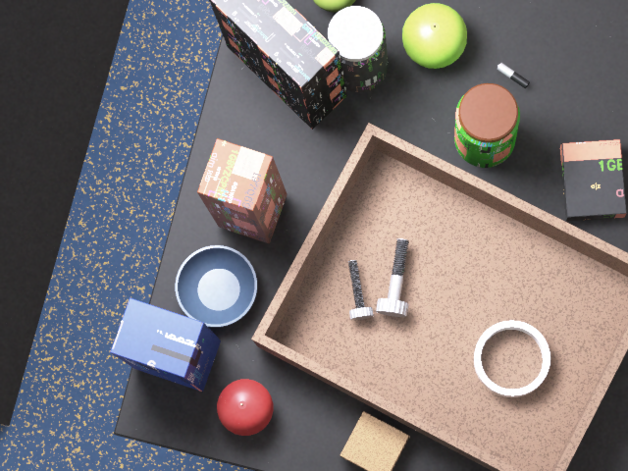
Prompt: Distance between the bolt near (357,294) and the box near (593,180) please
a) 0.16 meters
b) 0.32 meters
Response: b

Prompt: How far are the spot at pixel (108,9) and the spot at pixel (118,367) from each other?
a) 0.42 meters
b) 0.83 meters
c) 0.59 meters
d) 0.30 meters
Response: c

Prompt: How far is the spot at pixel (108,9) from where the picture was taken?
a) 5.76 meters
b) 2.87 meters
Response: b

